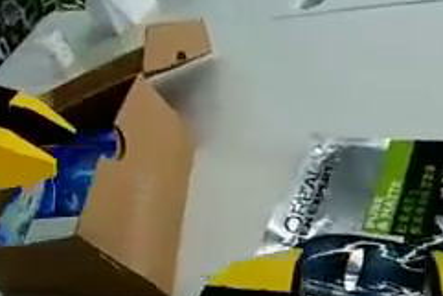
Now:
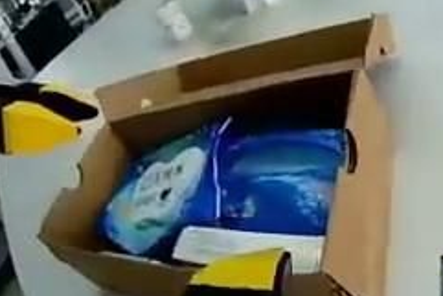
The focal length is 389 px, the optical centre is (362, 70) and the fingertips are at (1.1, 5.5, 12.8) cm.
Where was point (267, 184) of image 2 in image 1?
[79, 179]
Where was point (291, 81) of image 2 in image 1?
[97, 92]
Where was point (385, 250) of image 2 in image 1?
[177, 230]
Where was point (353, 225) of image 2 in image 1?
[117, 203]
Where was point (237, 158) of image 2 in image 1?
[66, 162]
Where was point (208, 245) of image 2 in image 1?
[41, 232]
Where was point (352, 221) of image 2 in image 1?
[115, 199]
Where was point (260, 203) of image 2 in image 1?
[78, 195]
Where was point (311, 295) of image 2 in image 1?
[95, 266]
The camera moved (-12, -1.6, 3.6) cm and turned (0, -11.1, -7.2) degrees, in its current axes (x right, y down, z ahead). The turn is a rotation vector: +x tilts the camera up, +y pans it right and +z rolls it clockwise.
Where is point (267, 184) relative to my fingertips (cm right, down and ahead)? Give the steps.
Same point in image 1: (79, 179)
Lens distortion: too large to triangulate
Depth: about 24.4 cm
Right of the camera: about -6.3 cm
Down from the camera: about 7.6 cm
Offset = (right, down, depth) - fingertips = (-6.3, 7.6, 24.4) - (1.1, 5.5, 12.8) = (-7.4, 2.1, 11.6) cm
Is that point where the fingertips would close? no
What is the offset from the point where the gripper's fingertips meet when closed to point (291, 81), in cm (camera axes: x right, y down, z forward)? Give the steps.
Same point in image 1: (97, 92)
Lens distortion: too large to triangulate
Depth: about 28.7 cm
Right of the camera = (x - centre x) * depth / focal length = (291 - 362) * 28.7 / 389 = -5.2 cm
Down from the camera = (y - centre y) * depth / focal length = (81 - 70) * 28.7 / 389 = 0.8 cm
Offset = (right, down, depth) - fingertips = (-5.2, 0.8, 28.7) - (1.1, 5.5, 12.8) = (-6.3, -4.7, 15.9) cm
Is that point where the fingertips would close? no
